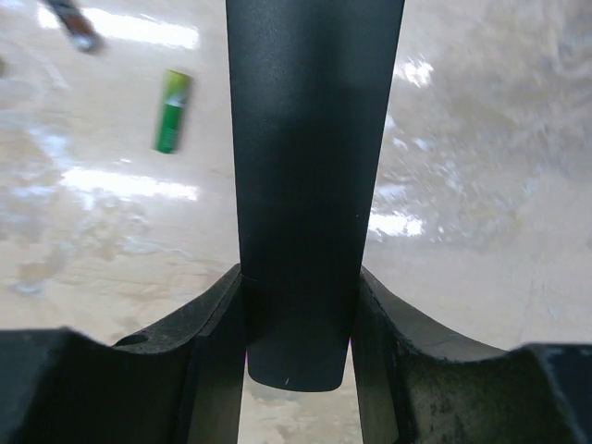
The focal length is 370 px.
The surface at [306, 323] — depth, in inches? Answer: That's 5.0 inches.
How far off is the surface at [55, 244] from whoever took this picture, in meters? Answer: That's 0.226 meters.
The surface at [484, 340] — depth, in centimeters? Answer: That's 24.5 centimeters.
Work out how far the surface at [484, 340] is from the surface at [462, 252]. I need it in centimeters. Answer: I'd say 7.0 centimeters.
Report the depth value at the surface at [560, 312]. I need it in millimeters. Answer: I'd estimate 237 millimeters.
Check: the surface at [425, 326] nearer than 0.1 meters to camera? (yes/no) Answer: yes
